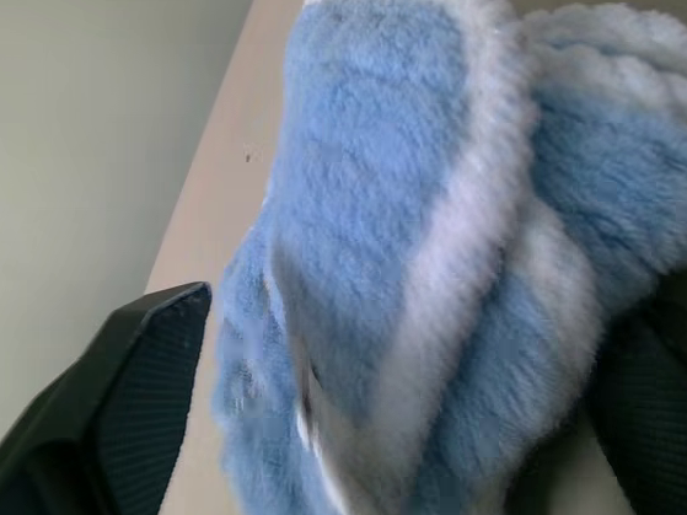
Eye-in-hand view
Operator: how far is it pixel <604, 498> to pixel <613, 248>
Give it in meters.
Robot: About 0.045 meters, straight-line.
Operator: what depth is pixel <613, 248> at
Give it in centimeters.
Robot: Close to 7.0 centimeters.
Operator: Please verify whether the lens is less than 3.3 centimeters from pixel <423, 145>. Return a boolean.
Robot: False
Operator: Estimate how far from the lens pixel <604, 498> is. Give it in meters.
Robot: Approximately 0.083 meters.
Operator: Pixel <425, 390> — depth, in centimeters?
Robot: Looks like 6.9 centimeters.
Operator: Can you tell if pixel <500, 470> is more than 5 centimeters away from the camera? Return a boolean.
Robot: True
